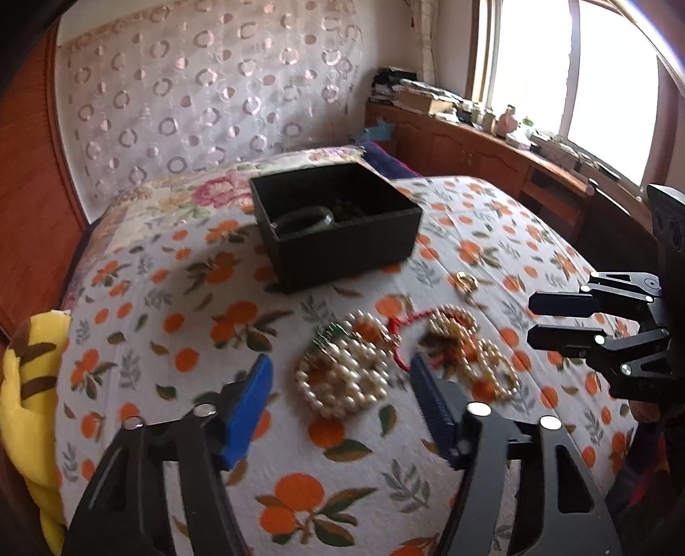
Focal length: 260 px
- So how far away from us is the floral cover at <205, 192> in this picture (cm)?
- It's 94.0 cm away.
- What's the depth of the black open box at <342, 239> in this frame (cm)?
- The depth is 19.4 cm.
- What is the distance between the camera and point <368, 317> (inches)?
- It's 7.6 in away.
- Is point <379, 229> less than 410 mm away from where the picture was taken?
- yes
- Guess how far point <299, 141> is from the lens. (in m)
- Roughly 1.858 m.
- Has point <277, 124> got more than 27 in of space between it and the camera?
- yes
